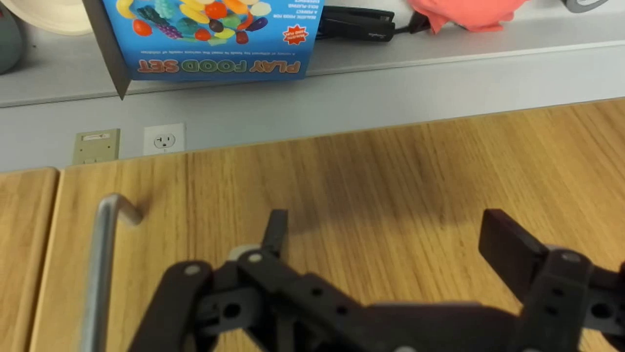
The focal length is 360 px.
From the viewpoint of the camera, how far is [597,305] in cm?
11.2

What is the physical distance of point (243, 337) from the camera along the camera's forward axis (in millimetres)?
147

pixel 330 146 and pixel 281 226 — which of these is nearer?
pixel 281 226

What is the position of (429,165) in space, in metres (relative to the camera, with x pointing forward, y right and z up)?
(0.194, 0.063, 0.006)

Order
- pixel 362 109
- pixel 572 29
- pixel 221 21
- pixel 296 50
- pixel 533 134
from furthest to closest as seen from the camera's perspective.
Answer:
pixel 572 29 → pixel 362 109 → pixel 296 50 → pixel 221 21 → pixel 533 134

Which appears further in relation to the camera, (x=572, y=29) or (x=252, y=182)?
(x=572, y=29)

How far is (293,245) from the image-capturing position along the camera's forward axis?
0.17 metres

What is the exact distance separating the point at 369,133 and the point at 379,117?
474mm

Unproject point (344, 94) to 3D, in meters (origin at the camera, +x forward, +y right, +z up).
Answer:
(0.680, 0.058, 0.156)

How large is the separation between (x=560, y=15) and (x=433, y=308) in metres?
0.98

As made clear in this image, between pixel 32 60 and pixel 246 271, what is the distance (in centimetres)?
78.8

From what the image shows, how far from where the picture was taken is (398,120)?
0.66 meters

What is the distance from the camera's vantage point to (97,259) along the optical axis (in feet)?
0.43

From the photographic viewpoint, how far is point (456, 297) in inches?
6.29

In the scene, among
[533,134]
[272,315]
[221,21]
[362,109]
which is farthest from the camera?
[362,109]

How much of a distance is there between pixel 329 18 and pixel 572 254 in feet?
2.12

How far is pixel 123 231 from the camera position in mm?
167

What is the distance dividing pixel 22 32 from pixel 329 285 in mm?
785

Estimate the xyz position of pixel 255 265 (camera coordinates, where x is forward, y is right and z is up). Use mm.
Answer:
(112, -18, -28)

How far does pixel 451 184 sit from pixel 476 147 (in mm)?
31

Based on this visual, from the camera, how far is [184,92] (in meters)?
0.66

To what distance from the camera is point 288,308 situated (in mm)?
91

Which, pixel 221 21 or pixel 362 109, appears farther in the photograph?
pixel 362 109
